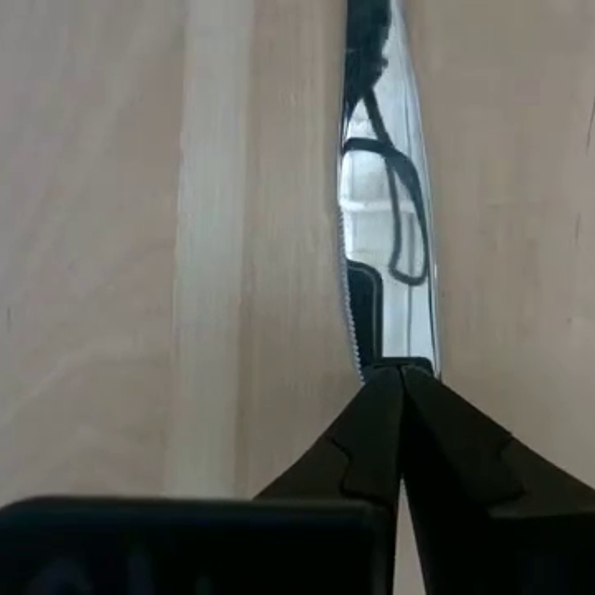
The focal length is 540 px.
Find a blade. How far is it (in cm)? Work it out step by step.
Position in the image: (382, 197)
Endpoints: (339, 190), (427, 185)
Size in pixels = sqrt((427 - 339)**2 + (190 - 185)**2) = 88 px
Physical size ~ 1.5 cm
Depth = focal length * physical size / size in pixels = 540 * 1.5 / 88 = 9.2 cm
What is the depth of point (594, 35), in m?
0.105
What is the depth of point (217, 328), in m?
0.090
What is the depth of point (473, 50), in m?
0.098
